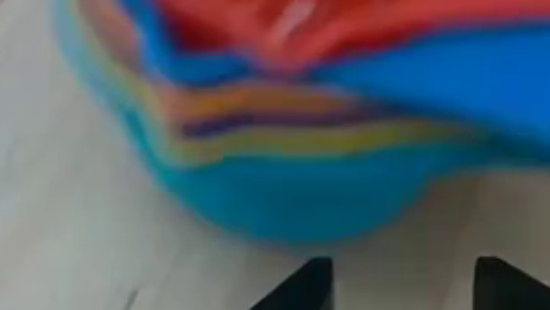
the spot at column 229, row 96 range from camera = 8.9 cm
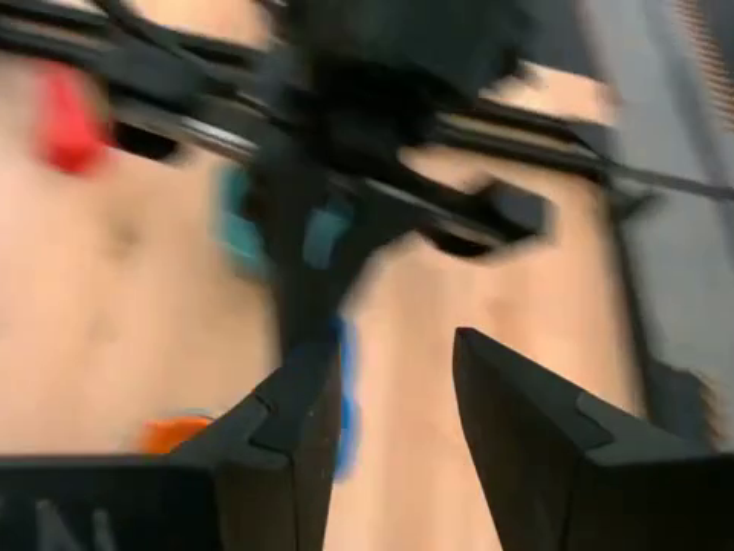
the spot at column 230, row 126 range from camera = 17.3 cm
